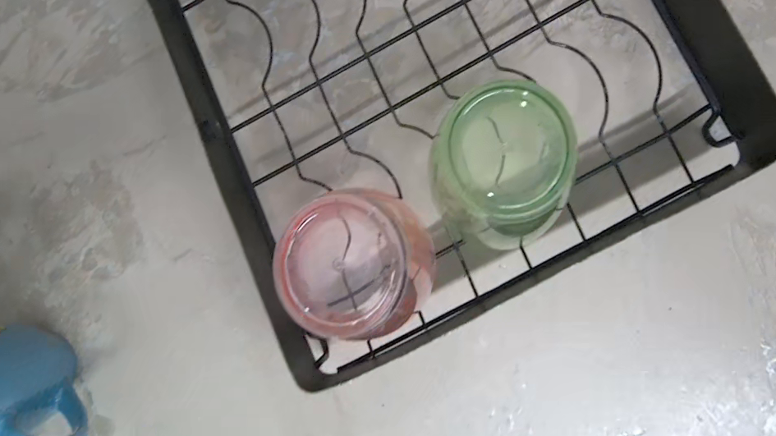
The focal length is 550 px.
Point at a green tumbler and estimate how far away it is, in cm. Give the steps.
Position in the image: (504, 159)
Endpoints: (431, 165), (576, 165)
Apparent span = 576 - 431 = 145 px
Real span ≈ 6.5 cm
Distance = focal length × real span / apparent span = 550 × 6.5 / 145 = 24.7 cm
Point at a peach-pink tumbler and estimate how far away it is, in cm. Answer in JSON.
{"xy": [349, 262], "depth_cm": 25.3}
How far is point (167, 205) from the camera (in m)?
0.39
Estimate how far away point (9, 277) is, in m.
0.40
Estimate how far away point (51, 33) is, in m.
0.42
